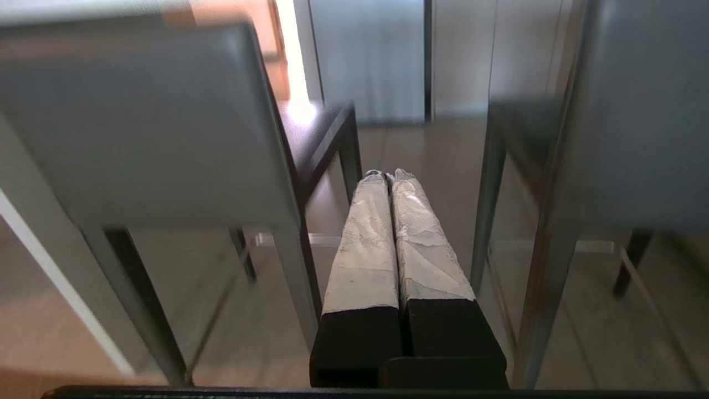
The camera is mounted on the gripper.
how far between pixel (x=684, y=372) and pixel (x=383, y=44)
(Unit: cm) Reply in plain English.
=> A string stretched from pixel (x=684, y=372) to pixel (x=383, y=44) would measure 191.2 centimeters.
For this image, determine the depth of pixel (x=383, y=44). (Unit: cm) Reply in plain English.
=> From the viewpoint of this photo, pixel (x=383, y=44) is 207.8 centimeters away.
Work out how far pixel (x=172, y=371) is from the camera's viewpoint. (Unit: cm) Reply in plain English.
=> The range from the camera to pixel (x=172, y=371) is 77.4 centimeters.
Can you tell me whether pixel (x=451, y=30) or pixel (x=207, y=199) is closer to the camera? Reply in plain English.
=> Comparing how far pixel (x=451, y=30) and pixel (x=207, y=199) are from the camera, the nearer is pixel (x=207, y=199).
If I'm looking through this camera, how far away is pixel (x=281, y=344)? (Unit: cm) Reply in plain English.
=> Looking through the camera, pixel (x=281, y=344) is about 100.0 centimeters away.
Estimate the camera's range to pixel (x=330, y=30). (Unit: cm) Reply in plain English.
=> The depth of pixel (x=330, y=30) is 208.6 centimeters.
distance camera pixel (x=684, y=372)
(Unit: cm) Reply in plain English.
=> The depth of pixel (x=684, y=372) is 82.8 centimeters.
